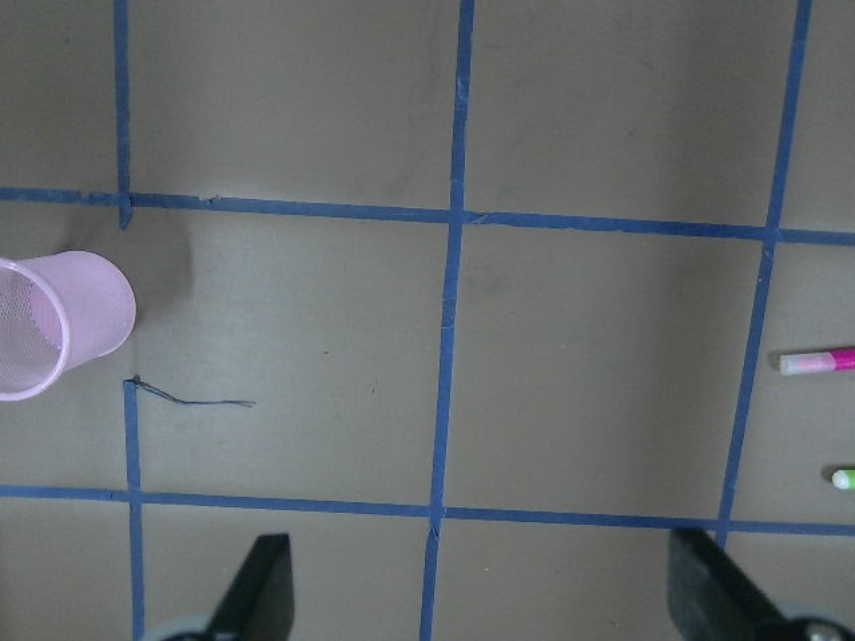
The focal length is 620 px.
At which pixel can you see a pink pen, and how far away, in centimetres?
<818, 359>, 48 cm
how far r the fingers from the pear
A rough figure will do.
I can't see the pear here.
